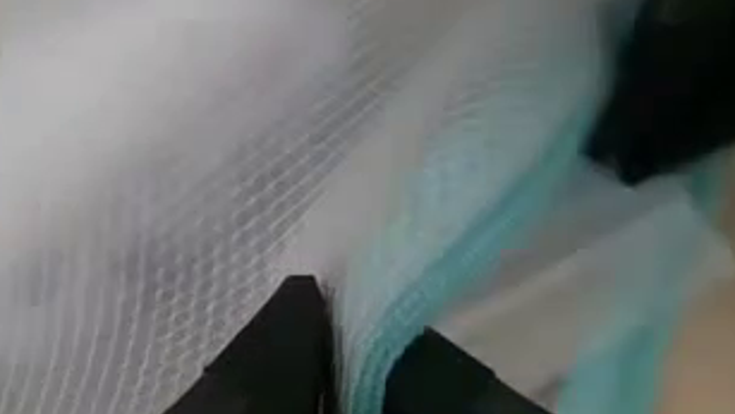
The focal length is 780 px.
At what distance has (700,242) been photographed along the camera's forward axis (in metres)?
0.20

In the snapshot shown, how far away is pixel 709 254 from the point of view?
0.21m

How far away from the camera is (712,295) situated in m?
0.20

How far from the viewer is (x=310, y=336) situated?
8.6 centimetres

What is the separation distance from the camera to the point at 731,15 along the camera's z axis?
158mm

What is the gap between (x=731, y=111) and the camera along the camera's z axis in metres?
0.17

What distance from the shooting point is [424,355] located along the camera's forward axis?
3.23 inches

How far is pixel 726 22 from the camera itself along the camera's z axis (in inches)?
6.27

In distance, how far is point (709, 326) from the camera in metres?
0.20
